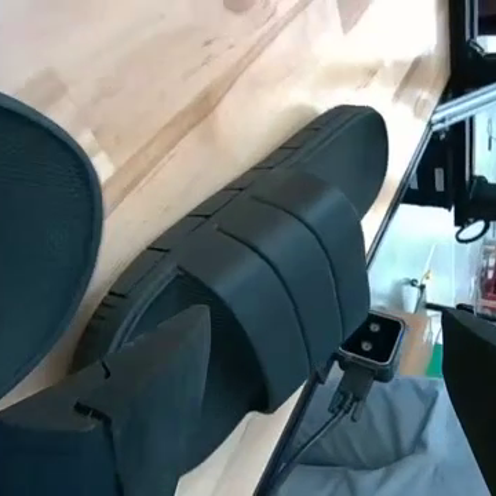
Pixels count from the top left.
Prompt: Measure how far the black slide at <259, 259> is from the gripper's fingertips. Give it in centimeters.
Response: 7.0 cm

